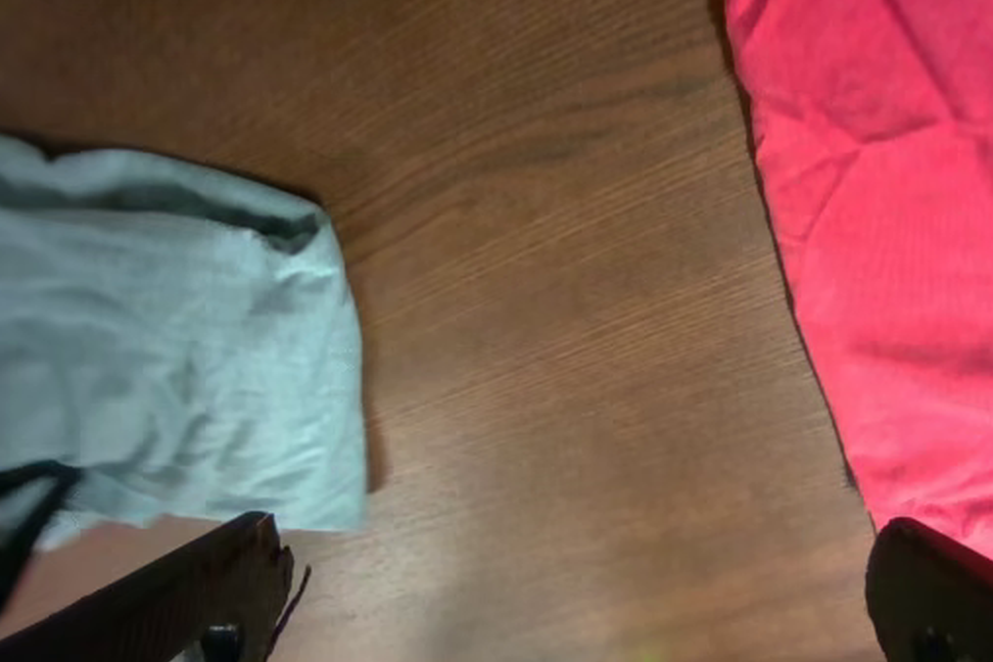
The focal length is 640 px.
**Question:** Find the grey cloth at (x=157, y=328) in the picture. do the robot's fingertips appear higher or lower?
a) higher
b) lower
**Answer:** b

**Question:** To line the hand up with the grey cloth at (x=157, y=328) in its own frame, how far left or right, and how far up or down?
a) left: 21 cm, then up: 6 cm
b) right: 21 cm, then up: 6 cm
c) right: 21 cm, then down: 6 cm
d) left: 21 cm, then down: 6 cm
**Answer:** d

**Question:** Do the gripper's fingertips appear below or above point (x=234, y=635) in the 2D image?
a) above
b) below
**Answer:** a

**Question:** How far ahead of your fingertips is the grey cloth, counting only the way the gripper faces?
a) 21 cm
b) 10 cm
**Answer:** a

